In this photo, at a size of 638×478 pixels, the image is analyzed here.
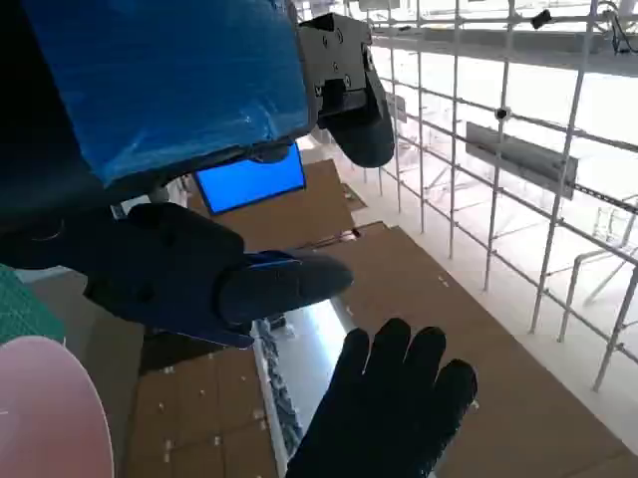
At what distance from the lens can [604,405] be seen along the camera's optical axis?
2494mm

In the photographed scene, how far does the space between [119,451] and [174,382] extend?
540mm

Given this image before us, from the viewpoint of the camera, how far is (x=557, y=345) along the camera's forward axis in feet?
9.61

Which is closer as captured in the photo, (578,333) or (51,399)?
(51,399)

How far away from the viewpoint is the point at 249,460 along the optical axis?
2211 millimetres

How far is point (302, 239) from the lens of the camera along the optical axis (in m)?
3.99

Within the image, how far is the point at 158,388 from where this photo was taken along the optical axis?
106.56 inches

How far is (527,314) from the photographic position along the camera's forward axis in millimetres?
3229

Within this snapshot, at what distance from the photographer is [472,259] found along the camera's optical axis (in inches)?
150.91

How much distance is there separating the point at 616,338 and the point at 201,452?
287.9cm

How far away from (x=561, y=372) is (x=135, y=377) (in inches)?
120.21

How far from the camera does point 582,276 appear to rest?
2997mm

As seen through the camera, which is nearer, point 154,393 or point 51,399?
point 51,399

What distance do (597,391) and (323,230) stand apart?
259.4cm

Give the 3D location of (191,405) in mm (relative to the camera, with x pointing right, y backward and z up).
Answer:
(-828, -2556, -1082)

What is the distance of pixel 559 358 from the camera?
2829 millimetres

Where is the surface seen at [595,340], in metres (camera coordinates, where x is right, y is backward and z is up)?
(2.075, -2.890, -0.737)

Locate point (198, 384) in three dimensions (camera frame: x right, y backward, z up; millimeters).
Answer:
(-825, -2701, -997)

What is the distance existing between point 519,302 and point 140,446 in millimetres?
3053

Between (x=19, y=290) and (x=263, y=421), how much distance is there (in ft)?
7.24
